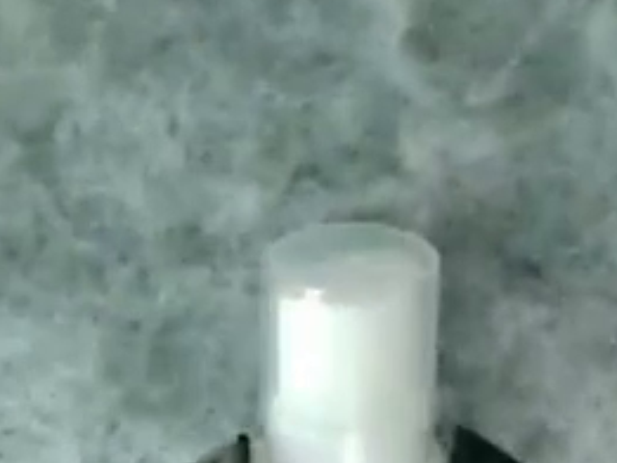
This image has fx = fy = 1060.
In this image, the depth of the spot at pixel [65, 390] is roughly 4.9in.
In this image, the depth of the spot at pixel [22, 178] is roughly 4.5in.
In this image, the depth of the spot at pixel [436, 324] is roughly 4.6in.
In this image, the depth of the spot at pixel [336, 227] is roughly 4.6in.
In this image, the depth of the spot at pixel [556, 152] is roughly 4.5in.
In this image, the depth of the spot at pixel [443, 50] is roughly 4.3in.
